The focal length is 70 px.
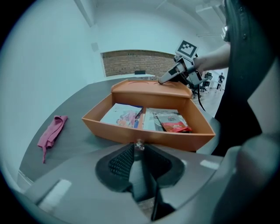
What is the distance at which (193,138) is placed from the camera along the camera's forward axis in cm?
7.7

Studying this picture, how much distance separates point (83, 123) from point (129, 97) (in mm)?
172

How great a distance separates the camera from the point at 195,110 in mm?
121

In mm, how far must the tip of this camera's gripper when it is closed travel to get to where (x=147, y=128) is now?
35

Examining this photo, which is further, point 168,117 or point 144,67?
point 144,67

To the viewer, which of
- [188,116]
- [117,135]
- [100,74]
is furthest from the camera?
[100,74]

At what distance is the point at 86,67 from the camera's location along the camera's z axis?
29.63 inches

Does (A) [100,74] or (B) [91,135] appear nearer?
(B) [91,135]

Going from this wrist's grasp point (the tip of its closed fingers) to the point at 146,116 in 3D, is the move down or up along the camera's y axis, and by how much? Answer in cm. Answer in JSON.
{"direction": "up", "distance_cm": 4.2}

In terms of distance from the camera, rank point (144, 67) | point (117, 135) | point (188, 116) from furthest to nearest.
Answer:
point (144, 67), point (188, 116), point (117, 135)

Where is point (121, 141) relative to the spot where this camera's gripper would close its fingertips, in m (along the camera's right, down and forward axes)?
(-0.042, 0.008, 0.015)

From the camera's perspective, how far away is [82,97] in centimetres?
38.6

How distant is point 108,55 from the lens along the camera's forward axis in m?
1.291

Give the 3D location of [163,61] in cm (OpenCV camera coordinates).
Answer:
(80.6, -162.8, 176.3)

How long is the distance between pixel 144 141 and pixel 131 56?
2.073m

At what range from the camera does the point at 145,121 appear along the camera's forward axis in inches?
6.21

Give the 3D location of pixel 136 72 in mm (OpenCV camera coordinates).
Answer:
(-41, -872, 1340)

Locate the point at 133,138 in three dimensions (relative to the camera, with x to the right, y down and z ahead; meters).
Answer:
(-0.008, 0.045, 0.107)

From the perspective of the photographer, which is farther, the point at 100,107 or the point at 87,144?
the point at 100,107

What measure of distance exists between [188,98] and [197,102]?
2.327 m

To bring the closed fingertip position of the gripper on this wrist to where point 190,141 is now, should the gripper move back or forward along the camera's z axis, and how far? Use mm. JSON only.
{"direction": "back", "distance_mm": 27}

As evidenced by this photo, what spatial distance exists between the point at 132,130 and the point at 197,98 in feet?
9.301

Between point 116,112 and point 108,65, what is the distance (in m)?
1.905

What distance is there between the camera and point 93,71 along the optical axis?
108.7 centimetres

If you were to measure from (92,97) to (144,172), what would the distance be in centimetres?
43.0

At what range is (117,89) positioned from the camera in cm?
20.4

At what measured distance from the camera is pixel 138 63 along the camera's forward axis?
163.6 centimetres
